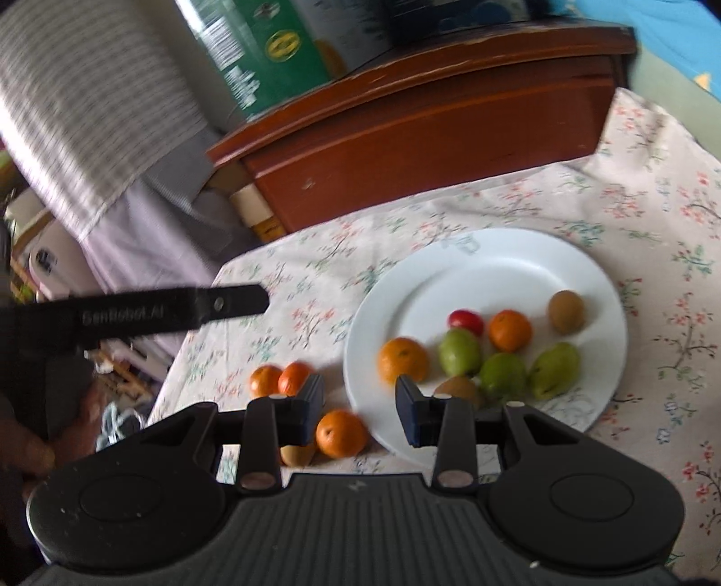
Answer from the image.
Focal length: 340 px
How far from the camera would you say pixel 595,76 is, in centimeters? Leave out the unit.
20.9

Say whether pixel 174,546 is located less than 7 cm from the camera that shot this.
Yep

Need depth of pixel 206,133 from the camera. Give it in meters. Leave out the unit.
0.587

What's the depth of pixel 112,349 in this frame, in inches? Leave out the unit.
28.4

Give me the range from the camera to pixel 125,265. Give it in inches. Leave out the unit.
21.3

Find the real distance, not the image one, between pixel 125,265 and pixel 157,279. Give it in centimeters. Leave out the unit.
7.4

